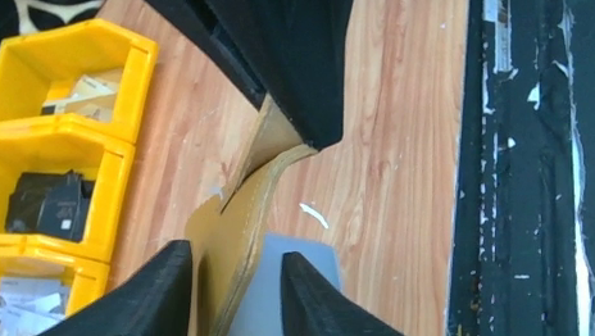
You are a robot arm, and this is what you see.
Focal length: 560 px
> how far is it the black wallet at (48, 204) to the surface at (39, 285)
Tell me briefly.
Straight line: 8.3 cm.
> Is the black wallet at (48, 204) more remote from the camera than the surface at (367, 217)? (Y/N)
Y.
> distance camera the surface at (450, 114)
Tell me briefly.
47.1 cm or so.
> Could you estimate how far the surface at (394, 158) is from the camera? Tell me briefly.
Estimated at 47.1 cm.
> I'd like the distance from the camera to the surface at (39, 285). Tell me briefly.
That's 52.1 cm.
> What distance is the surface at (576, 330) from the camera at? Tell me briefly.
The depth is 37.8 cm.
